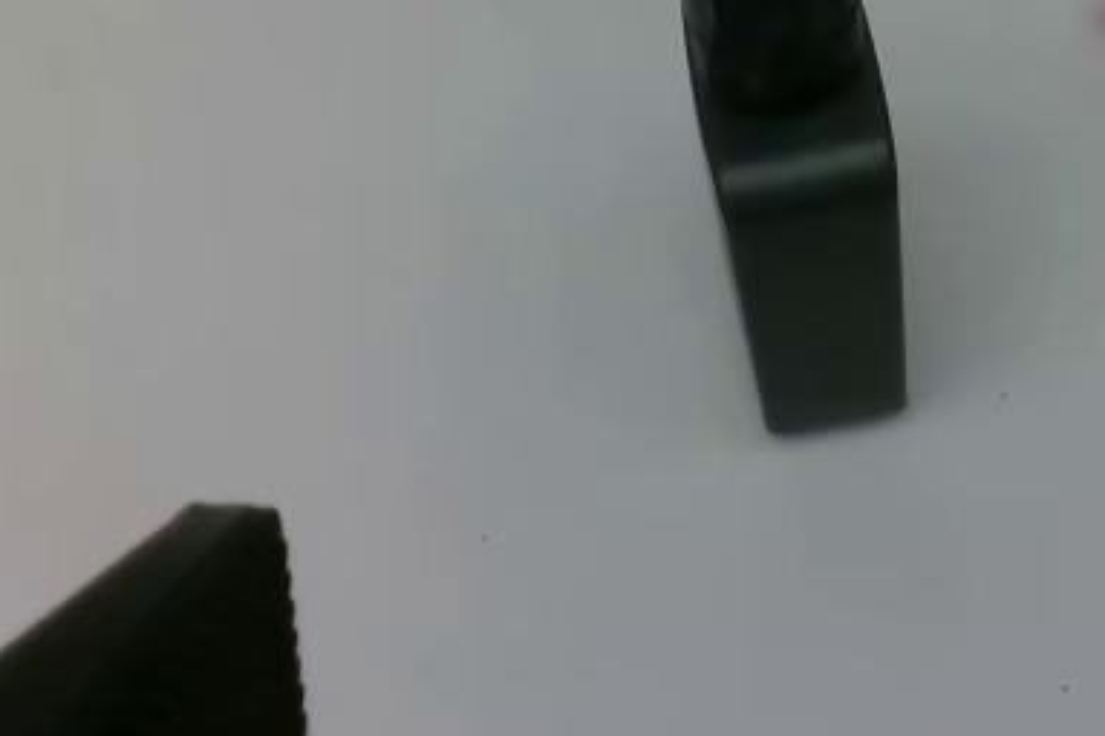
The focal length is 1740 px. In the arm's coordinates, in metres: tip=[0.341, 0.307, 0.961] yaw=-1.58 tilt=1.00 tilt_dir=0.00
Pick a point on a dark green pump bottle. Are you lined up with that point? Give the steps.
Dark green pump bottle: pixel (789, 177)
Spot straight below the gripper: below the picture
Offset right in the picture ≈ -0.007 m
Offset up in the picture ≈ 0.127 m
Picture right, in the arm's axes = (cos(yaw), sin(yaw)) = (cos(-1.58), sin(-1.58)) = (-0.009, -1.000)
Picture up, in the arm's axes = (-sin(yaw), cos(yaw)) = (1.000, -0.009)
Move = offset right * picture right + offset up * picture up = -0.007 * (-0.009, -1.000) + 0.127 * (1.000, -0.009) = (0.127, 0.006) m
Goal = tip + move = (0.341, 0.307) + (0.127, 0.006) = (0.468, 0.313) m
Length of the move = sqrt(0.127^2 + 0.006^2) = 0.127 m
Lined up (within 0.02 m)? 0.127 >= 0.02, so no
